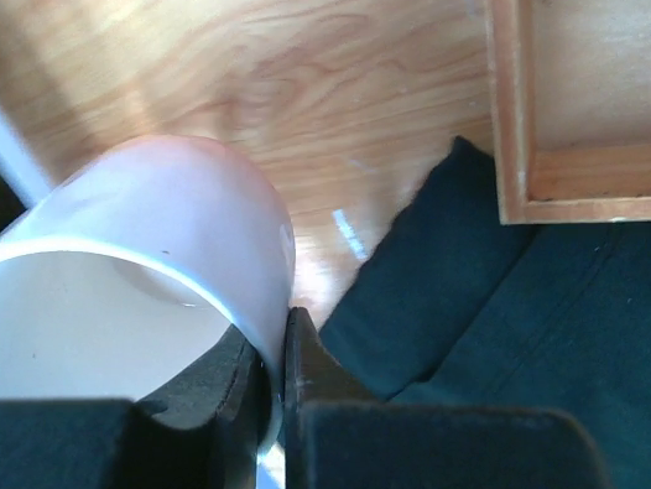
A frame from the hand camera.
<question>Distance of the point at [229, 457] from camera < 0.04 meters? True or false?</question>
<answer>false</answer>
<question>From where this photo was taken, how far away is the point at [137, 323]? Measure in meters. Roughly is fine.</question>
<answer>It's 0.17 meters away.</answer>
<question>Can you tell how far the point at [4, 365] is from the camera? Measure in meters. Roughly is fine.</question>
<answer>The depth is 0.13 meters.</answer>
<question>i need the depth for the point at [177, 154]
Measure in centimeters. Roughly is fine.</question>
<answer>The camera is 13 centimeters from the point at [177, 154].</answer>
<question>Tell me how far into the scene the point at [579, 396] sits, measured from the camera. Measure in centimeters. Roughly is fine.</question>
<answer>The point at [579, 396] sits about 17 centimeters away.</answer>
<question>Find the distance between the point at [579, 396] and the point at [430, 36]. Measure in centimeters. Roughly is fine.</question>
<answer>About 13 centimeters apart.</answer>
